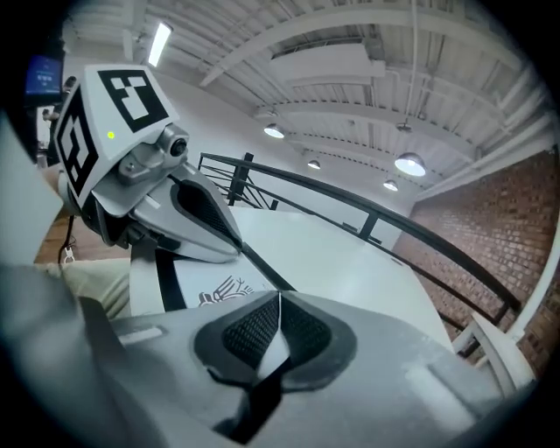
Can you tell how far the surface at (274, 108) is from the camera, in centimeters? About 302.2 cm
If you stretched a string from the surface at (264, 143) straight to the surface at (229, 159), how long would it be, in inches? About 140.1 in
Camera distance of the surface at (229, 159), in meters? About 1.591 m
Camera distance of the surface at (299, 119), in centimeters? About 351.2 cm
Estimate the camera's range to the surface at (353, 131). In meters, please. About 3.052 m
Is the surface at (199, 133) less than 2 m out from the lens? No
